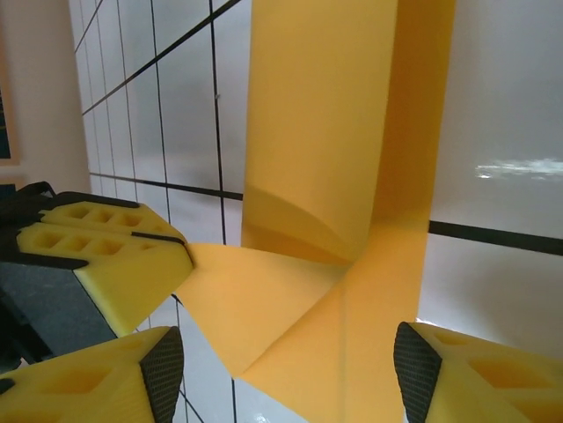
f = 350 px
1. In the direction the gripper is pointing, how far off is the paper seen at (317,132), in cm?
6.8 cm from the fingertips.
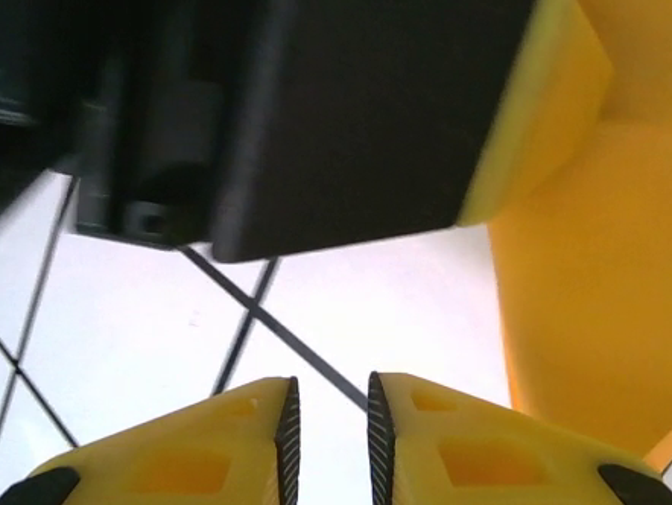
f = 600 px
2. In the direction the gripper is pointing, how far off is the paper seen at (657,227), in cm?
3.0 cm from the fingertips.
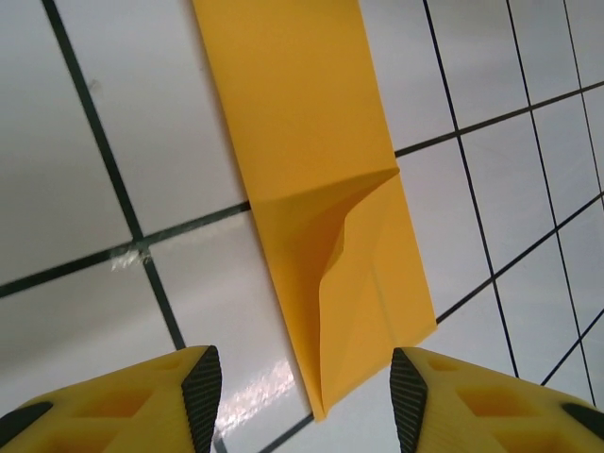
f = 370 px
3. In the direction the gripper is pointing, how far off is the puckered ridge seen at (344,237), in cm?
9.4 cm from the fingertips.
